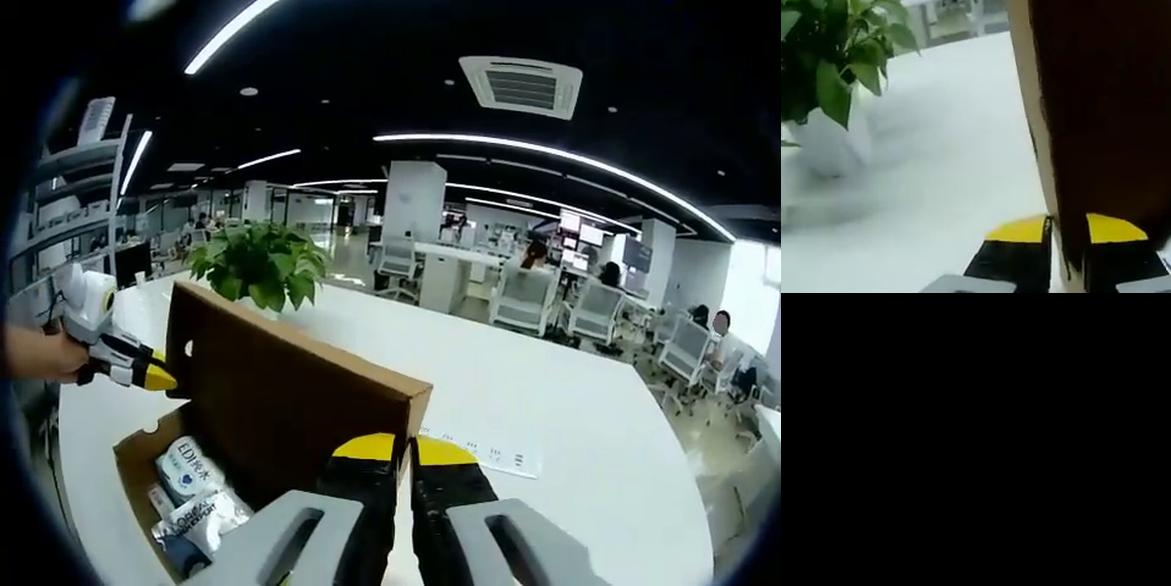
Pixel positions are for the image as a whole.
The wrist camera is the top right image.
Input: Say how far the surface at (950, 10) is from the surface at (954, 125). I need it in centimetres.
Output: 530 cm
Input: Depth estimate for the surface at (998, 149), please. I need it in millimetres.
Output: 378 mm
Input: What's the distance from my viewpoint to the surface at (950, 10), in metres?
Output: 4.93 m
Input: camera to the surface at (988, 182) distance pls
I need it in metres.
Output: 0.33 m
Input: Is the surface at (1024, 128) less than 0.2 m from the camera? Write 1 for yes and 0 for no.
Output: 0
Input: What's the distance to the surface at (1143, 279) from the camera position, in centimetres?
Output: 6 cm
